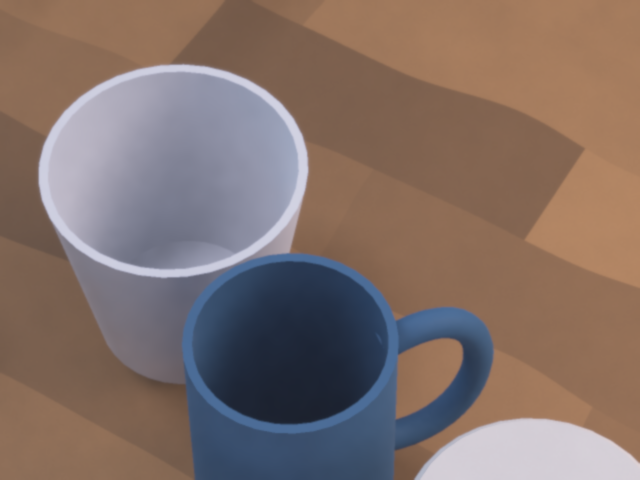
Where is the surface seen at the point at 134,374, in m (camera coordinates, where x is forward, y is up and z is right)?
(0.837, -0.047, -0.065)

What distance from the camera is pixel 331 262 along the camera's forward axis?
2.432 ft

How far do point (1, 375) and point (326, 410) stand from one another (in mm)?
117

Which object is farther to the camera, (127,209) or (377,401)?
(127,209)

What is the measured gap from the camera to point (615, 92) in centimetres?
91.0

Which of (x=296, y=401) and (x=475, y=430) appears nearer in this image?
(x=475, y=430)

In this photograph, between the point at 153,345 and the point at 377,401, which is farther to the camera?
the point at 153,345

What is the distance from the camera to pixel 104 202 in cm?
83.3

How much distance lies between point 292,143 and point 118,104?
0.063 metres

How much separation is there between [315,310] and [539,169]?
0.523 feet

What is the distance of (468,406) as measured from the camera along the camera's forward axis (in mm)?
788

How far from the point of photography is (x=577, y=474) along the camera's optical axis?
2.299 ft

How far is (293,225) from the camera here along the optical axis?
0.784 metres

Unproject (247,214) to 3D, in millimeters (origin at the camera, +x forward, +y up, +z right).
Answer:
(844, 9, -25)

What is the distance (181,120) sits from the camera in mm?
825

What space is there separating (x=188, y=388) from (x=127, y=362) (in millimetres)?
111

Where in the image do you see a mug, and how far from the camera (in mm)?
[310, 370], 790 mm

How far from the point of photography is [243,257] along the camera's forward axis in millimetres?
764
